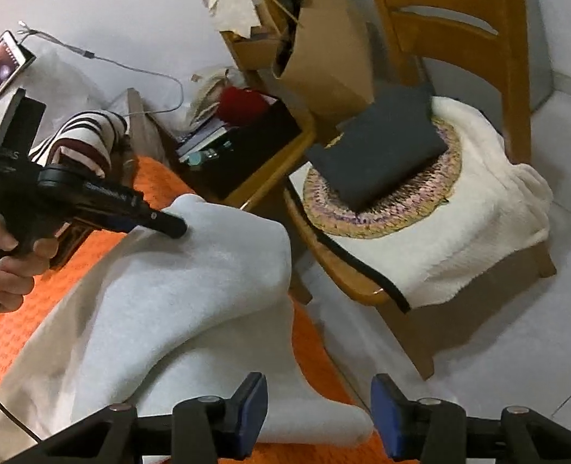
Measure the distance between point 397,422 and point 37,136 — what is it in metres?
1.043

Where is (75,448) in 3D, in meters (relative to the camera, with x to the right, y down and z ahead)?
(-0.046, 0.044, 0.069)

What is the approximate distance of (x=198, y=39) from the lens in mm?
1241

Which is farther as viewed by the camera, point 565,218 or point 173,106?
point 173,106

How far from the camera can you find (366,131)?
78.2 centimetres

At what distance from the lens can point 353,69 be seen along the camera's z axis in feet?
2.975

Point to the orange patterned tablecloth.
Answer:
(32,302)

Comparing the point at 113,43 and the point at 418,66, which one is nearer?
the point at 418,66

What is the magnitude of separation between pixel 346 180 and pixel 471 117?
281 millimetres

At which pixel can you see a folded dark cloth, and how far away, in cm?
(380, 154), 74.4 cm

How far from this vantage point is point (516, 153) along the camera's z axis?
2.027 ft

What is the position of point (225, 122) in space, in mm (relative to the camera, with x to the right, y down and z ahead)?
(-180, -327, 1164)

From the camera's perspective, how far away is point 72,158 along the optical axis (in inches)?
18.94

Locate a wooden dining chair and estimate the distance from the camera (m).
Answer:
(444, 19), 0.645 m

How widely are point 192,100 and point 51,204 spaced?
0.959m

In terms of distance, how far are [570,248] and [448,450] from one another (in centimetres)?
110.3

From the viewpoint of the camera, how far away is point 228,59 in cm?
130.1

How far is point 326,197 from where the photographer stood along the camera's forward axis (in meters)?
0.833

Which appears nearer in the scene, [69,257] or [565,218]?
[69,257]

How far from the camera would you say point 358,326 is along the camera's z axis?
1.112 m

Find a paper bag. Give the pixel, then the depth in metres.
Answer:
[326, 56], 0.856 metres
